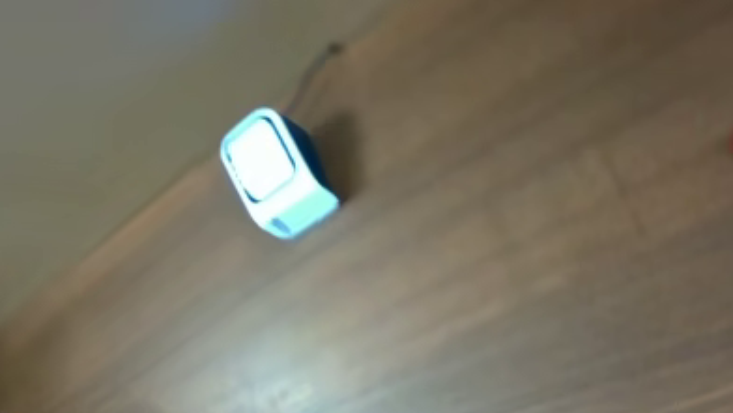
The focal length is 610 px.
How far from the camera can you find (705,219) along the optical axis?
19.51 inches

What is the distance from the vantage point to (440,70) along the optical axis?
26.55 inches

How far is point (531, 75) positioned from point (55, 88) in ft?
1.694

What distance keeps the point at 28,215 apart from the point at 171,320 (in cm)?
26.1

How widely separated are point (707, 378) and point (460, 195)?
0.853 feet

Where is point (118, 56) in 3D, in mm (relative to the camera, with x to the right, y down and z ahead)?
(-276, -167, 661)

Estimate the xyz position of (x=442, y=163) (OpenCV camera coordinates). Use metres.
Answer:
(0.076, -0.044, 0.638)

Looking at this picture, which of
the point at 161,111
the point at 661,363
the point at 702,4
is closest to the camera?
the point at 661,363

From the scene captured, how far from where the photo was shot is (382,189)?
668 millimetres

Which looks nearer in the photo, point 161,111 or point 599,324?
point 599,324

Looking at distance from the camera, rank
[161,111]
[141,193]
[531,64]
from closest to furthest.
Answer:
[531,64] → [161,111] → [141,193]

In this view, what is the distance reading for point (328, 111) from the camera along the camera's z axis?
746 millimetres

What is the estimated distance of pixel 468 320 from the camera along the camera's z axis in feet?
1.876

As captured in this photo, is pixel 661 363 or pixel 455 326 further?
pixel 455 326

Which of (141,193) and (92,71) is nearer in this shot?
(92,71)

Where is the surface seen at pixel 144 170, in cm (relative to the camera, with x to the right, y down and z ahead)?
(-31.0, -5.0, 82.6)

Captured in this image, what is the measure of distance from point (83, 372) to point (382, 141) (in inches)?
22.50

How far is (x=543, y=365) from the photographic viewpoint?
0.524 meters

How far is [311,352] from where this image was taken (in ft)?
2.145

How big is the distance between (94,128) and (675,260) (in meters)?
0.643

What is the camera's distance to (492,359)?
54.8 centimetres

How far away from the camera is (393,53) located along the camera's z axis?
2.353 feet

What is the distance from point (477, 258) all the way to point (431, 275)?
0.050m
